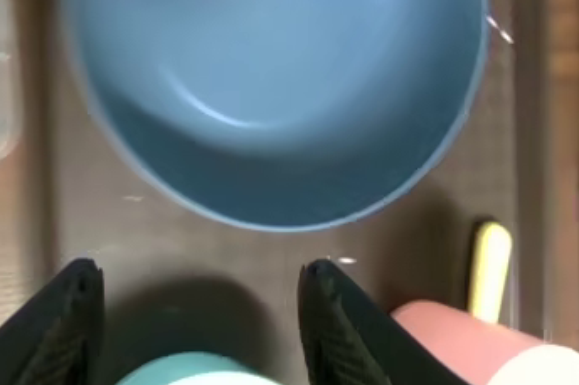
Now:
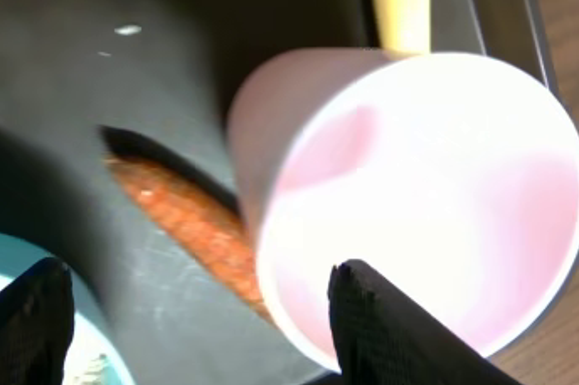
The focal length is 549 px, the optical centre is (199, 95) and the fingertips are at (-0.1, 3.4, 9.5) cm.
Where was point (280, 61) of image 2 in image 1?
[417, 305]
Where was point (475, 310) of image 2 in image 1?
out of view
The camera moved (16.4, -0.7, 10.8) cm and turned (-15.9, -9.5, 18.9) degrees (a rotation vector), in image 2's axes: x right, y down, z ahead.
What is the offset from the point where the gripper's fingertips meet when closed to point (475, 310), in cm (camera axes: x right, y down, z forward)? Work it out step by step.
Same point in image 1: out of view, so can't triangulate
Estimated depth ≈ 12.9 cm
Right of the camera = (x - centre x) · depth / focal length = (475 - 199) · 12.9 / 549 = 6.5 cm
Down from the camera = (y - centre y) · depth / focal length = (310 - 95) · 12.9 / 549 = 5.1 cm
Offset = (right, down, depth) - fingertips = (6.5, 5.1, 12.9) - (-0.1, 3.4, 9.5) = (6.6, 1.7, 3.4) cm
If I closed now, would that point be between the fingertips? no
